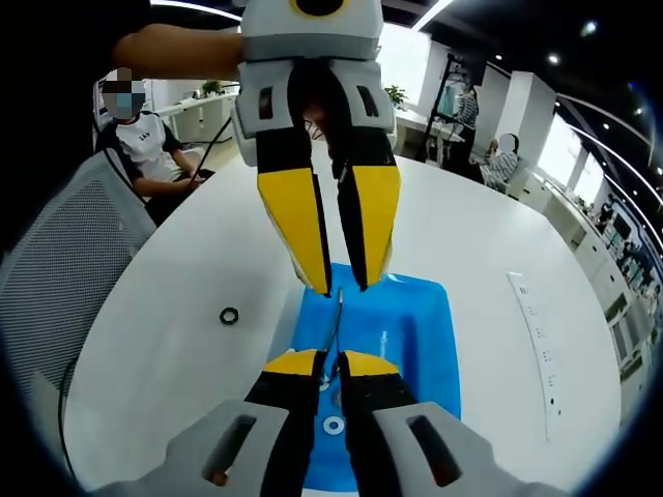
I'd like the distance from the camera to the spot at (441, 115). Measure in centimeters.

Roughly 131 cm.

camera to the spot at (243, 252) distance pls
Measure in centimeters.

Roughly 25 cm.

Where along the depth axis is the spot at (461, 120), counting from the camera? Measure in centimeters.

Roughly 129 cm.

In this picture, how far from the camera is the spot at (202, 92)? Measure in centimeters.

Roughly 234 cm.

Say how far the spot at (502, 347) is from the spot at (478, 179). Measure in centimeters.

Roughly 208 cm.

